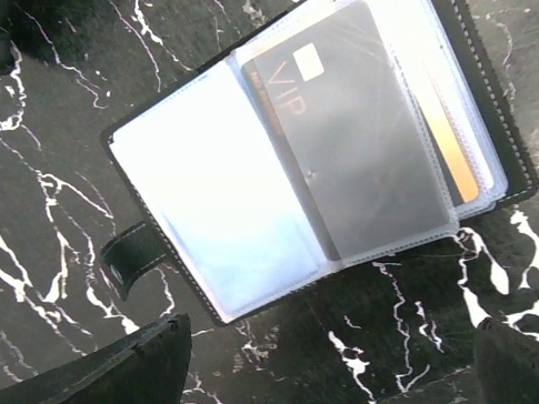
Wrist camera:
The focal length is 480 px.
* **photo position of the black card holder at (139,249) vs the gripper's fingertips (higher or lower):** Higher.
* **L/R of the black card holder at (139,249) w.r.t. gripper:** Left.
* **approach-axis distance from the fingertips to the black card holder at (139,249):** 3 in.
